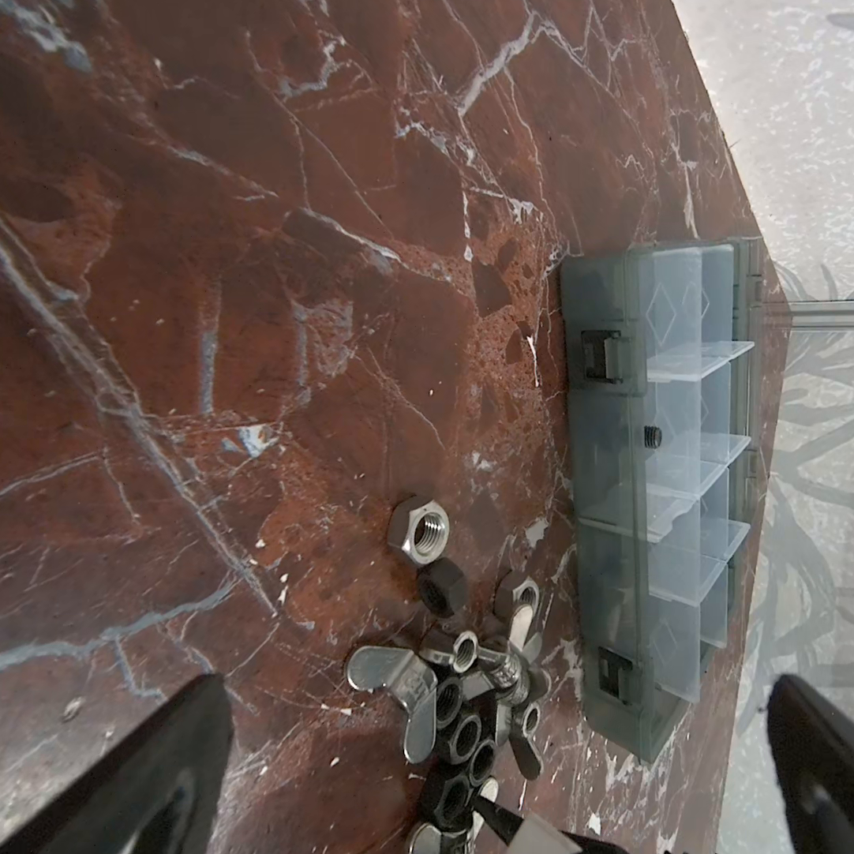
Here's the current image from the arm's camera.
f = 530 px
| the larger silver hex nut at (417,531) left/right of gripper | Left. |
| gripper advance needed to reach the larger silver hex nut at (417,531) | 5in. |
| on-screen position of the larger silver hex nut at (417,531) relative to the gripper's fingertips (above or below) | Above. |
